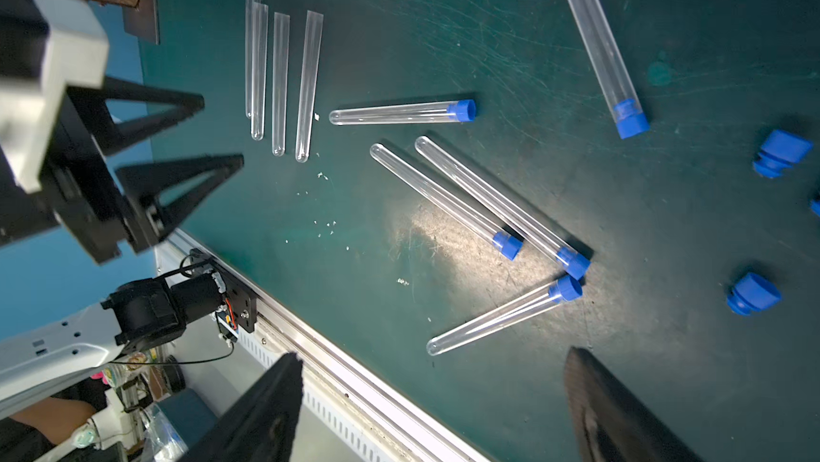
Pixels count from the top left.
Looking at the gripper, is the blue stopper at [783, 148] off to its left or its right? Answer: right
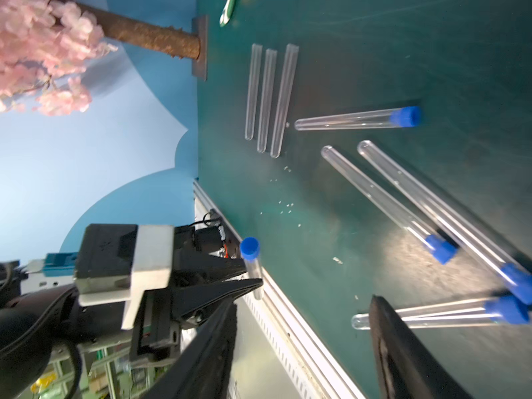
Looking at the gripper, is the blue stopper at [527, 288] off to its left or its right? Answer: right
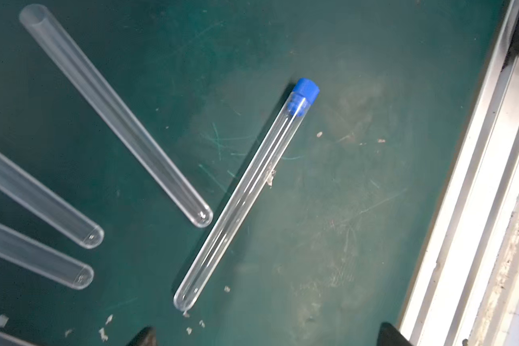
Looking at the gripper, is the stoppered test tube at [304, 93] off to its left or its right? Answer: right
